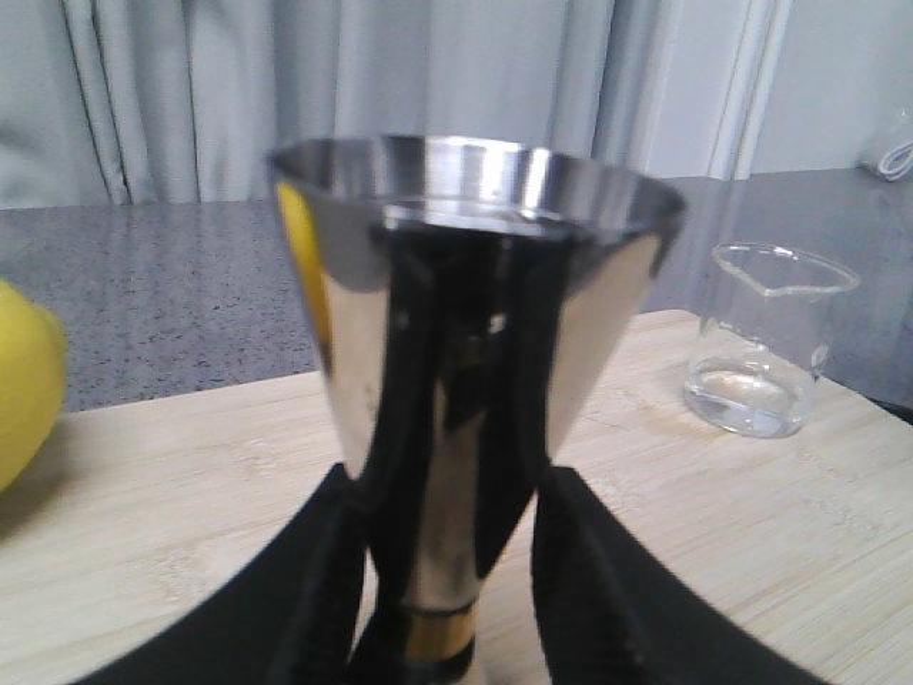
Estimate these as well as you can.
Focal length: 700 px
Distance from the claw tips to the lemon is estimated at 0.117 meters.
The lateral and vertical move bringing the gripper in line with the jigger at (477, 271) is 0.002 meters to the right and 0.054 meters up.
